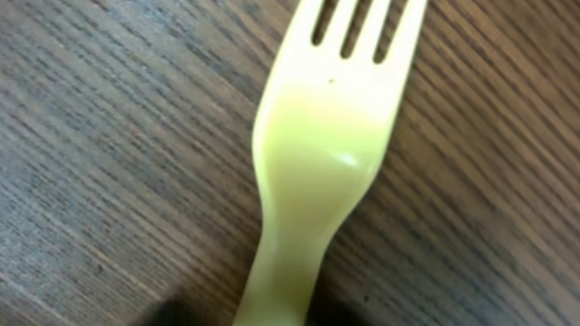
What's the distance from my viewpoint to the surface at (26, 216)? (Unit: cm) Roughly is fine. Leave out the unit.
9
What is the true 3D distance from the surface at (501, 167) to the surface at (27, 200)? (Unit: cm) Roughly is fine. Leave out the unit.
10
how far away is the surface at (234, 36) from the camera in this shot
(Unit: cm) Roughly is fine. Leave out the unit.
9
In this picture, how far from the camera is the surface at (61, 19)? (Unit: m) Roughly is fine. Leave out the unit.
0.09
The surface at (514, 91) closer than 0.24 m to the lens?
Yes
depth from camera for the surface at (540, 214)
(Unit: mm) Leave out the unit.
102
